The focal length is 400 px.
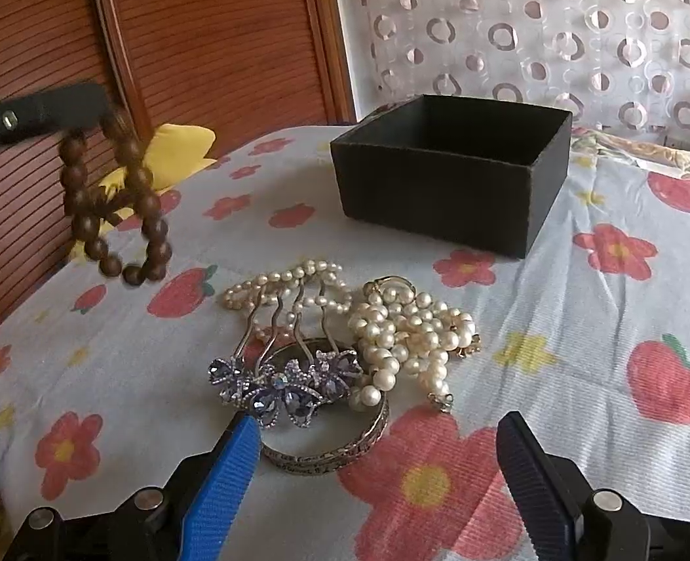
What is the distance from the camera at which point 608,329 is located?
15.8 centimetres

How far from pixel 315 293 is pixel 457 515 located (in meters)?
0.137

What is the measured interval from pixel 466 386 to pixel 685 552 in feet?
0.368

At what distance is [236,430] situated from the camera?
10.3cm

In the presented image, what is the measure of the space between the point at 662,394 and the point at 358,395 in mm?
128

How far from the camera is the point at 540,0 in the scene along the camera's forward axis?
1389mm

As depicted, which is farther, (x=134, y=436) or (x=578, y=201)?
(x=578, y=201)

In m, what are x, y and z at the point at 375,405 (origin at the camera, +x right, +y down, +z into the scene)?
(0.011, 0.046, 0.145)

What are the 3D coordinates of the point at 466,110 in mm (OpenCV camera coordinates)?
(95, -139, 295)

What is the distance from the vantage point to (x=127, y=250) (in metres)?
0.323

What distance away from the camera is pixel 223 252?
10.90 inches

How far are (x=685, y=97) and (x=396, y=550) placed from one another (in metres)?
2.131

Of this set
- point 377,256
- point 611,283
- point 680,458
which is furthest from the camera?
point 377,256

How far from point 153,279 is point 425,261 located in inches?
5.67

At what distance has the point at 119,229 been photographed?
0.371m

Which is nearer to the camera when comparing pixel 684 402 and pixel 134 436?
pixel 684 402

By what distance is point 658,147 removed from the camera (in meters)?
0.929

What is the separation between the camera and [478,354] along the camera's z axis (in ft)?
0.543

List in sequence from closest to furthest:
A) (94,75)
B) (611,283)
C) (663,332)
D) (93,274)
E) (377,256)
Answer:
1. (663,332)
2. (611,283)
3. (377,256)
4. (93,274)
5. (94,75)

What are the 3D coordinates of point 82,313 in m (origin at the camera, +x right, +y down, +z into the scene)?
(-0.199, 0.020, 0.259)

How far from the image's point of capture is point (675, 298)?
163 mm

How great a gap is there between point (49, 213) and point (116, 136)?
2.506 feet

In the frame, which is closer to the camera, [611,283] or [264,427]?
[264,427]
